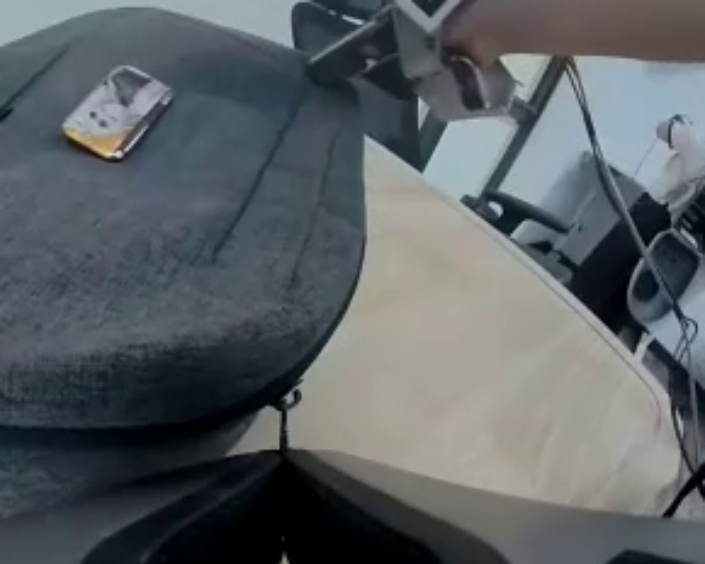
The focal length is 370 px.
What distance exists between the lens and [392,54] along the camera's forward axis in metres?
0.275

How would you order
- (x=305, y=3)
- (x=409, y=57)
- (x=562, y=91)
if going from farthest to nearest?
(x=562, y=91) > (x=305, y=3) > (x=409, y=57)

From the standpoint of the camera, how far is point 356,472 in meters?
0.095

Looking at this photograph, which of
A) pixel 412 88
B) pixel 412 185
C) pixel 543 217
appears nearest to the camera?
pixel 412 88

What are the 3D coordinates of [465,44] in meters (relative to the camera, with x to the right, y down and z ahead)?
(0.091, -0.174, 0.249)

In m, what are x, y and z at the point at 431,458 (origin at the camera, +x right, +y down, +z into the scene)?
(0.038, 0.080, 0.163)

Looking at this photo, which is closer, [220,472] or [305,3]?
[220,472]

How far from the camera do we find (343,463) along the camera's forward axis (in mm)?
100

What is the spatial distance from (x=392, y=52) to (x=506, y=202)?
79.2 cm

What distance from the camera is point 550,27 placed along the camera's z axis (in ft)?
0.708

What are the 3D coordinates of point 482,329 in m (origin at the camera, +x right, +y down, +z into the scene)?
(0.092, 0.033, 0.261)

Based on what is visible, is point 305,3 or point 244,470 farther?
point 305,3

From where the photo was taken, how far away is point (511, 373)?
9.35 inches

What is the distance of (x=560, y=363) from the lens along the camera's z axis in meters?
0.271

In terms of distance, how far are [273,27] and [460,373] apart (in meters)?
0.982

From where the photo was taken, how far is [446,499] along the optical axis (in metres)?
0.078

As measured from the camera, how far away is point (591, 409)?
0.244m

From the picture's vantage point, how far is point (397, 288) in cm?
25.6

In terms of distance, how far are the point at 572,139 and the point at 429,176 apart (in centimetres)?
97.2

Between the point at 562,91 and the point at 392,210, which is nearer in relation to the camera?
the point at 392,210

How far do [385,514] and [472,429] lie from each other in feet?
0.421
